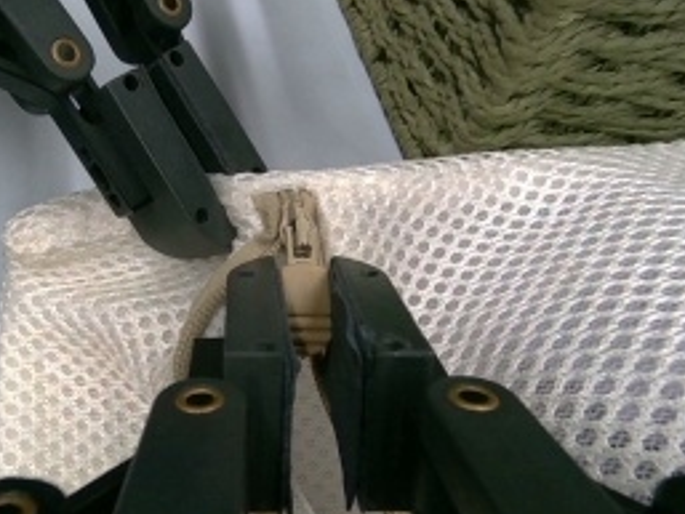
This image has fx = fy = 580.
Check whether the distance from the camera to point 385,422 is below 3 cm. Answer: Nope.
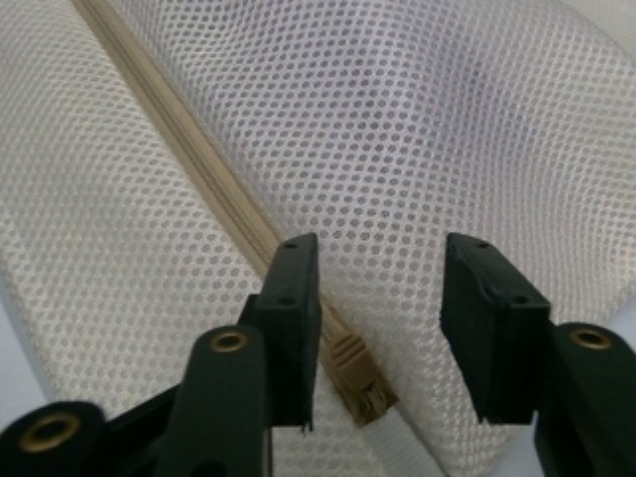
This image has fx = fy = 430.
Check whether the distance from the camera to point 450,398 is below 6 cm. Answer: Nope.
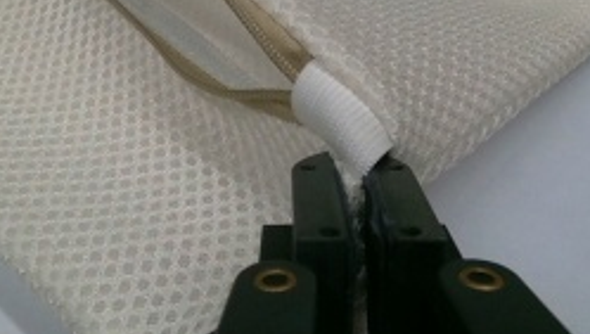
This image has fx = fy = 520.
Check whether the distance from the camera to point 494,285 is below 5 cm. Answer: Nope.
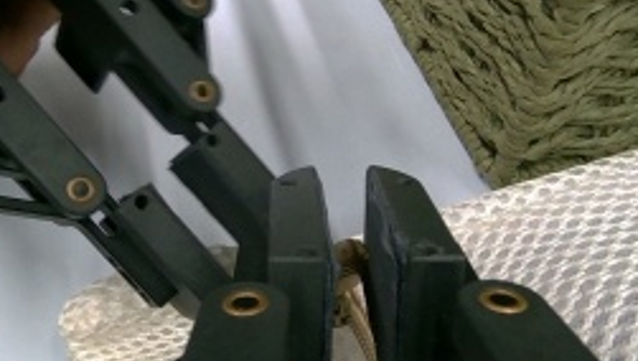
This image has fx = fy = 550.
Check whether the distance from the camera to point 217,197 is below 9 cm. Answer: Nope.
